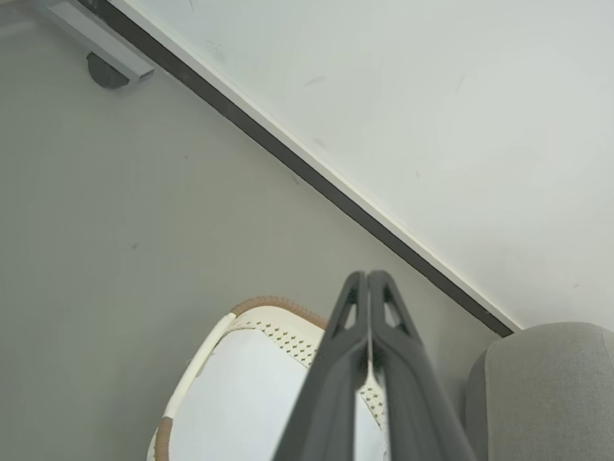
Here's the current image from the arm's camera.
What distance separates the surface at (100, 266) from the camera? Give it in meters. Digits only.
0.507

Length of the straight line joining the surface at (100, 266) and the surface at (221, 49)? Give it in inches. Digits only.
18.3

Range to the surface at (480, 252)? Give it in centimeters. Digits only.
79.6

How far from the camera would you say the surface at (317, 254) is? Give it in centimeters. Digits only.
73.1

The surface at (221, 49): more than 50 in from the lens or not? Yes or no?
No

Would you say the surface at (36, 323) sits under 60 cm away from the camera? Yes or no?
Yes

